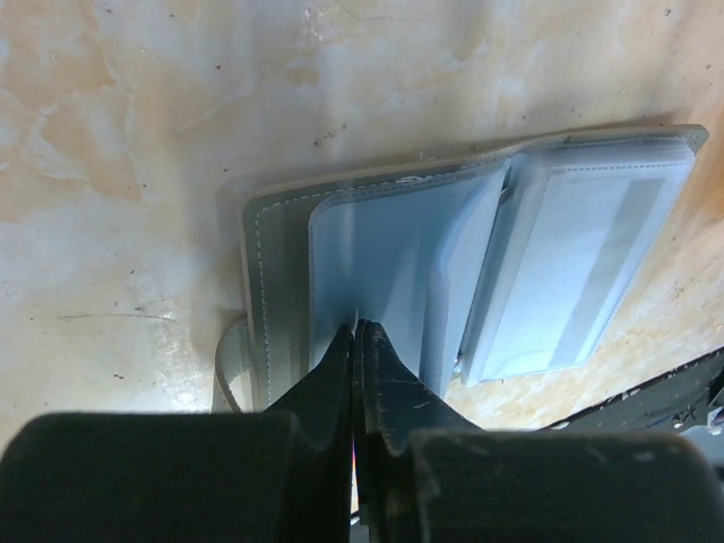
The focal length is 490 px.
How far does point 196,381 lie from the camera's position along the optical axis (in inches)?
5.58

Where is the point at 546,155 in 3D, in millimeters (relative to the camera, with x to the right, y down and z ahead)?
(53, -33, 140)

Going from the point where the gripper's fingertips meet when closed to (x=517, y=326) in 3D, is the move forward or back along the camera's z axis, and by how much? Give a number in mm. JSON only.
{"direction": "forward", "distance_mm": 26}

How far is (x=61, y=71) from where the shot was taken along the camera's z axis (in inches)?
3.29

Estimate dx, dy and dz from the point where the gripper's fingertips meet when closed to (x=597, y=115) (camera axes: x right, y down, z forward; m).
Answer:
(0.073, -0.067, 0.001)

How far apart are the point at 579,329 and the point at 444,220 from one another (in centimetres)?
8.8

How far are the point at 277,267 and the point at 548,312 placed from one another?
102 mm

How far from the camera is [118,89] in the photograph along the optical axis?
8.9 cm

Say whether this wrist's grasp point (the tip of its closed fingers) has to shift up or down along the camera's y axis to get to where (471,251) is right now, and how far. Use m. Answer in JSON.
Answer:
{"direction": "up", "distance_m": 0.025}

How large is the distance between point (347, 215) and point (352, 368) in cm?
3.8

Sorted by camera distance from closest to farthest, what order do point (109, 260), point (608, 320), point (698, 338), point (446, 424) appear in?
point (446, 424), point (109, 260), point (608, 320), point (698, 338)

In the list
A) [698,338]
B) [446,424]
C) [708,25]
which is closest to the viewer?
[446,424]

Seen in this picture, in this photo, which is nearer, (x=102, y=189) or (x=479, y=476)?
(x=479, y=476)

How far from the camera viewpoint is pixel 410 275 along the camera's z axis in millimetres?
143

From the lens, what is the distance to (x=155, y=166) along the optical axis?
0.329 feet

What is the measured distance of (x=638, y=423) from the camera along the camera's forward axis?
0.37 metres

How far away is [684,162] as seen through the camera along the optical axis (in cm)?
15.0

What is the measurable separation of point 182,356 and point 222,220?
0.143 ft

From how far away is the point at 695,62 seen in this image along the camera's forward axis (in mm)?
156

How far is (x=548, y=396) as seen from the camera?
26.9 cm

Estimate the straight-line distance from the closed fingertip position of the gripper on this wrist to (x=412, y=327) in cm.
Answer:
1.7

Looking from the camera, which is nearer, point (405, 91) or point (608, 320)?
point (405, 91)

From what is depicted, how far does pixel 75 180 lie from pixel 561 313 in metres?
0.16

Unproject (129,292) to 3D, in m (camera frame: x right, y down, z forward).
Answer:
(-0.055, 0.005, 0.115)

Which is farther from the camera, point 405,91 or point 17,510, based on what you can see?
point 405,91

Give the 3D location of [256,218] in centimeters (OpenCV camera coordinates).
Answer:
(-2.5, -1.3, 11.7)
